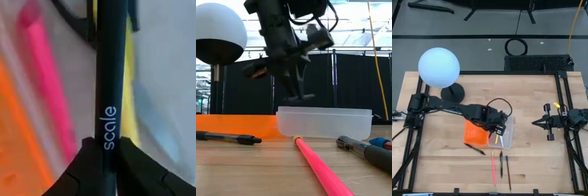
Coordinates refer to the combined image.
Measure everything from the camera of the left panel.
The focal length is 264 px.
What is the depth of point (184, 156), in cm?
17.9
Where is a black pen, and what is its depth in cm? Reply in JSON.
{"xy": [111, 49], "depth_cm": 8.5}
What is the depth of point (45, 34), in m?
0.14
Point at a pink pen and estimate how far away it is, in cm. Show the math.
Position in the image: (45, 81)
Edge pixels: (33, 85), (59, 77)
Size in pixels = √((59 − 33)² + (85 − 77)²) = 27 px
Actual size ≈ 1.4 cm
Depth = focal length × actual size ÷ size in pixels = 264 × 1.4 ÷ 27 = 13.7 cm
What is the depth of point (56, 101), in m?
0.14
